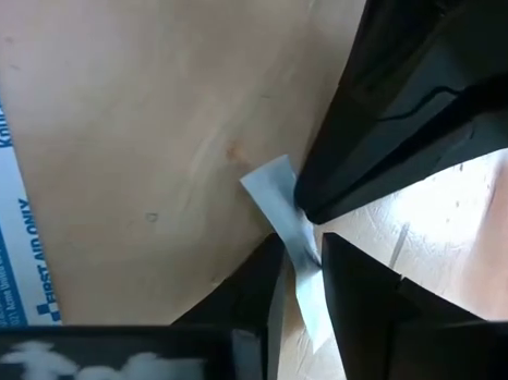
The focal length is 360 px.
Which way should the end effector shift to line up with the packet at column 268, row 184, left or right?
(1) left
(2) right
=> 1
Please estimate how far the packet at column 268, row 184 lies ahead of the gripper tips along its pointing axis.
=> 0.6 centimetres
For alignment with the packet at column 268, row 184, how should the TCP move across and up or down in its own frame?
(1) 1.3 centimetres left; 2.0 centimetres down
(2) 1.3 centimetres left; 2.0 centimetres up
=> 2
